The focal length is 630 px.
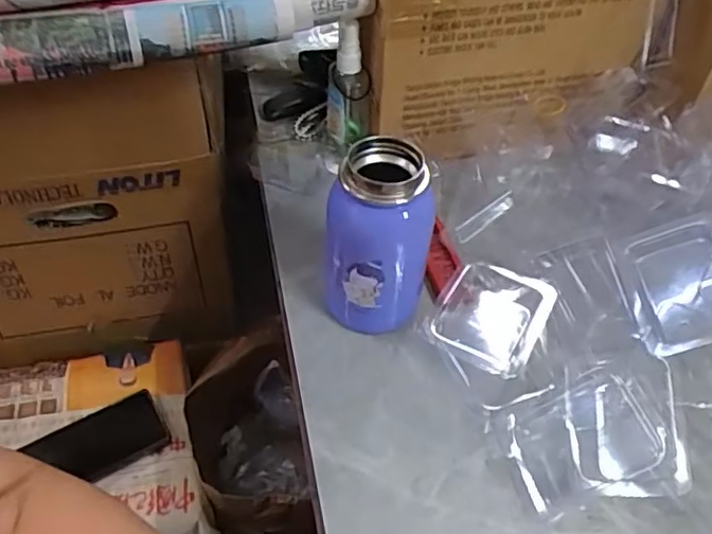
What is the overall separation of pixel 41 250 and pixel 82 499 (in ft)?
1.400

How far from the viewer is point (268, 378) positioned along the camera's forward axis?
80.9cm

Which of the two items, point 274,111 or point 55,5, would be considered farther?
point 274,111

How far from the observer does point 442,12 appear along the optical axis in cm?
53.0

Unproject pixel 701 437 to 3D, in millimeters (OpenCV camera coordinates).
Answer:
(239, 117, 437)

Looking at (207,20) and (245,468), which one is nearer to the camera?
(207,20)

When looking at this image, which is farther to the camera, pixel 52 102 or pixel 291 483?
pixel 291 483

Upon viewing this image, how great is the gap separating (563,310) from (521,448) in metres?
0.124

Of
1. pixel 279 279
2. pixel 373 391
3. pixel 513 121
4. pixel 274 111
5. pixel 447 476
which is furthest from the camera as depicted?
pixel 274 111

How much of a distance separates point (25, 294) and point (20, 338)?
84 mm

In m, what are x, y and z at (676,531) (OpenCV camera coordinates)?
(0.200, 0.165, 0.395)

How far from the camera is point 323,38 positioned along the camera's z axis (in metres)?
0.760

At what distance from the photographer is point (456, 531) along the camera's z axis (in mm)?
391

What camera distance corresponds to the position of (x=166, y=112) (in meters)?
0.613

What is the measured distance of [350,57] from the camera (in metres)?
0.587

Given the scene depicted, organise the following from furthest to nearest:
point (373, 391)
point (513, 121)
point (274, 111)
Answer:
point (274, 111)
point (513, 121)
point (373, 391)

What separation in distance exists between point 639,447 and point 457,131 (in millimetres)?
336

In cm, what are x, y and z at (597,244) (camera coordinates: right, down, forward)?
(18.7, -1.8, 49.2)

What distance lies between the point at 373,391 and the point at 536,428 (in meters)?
0.116

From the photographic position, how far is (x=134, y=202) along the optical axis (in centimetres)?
68.3

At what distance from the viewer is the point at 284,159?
659mm

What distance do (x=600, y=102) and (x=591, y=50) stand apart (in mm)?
53

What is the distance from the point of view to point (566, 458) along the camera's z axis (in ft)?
1.396
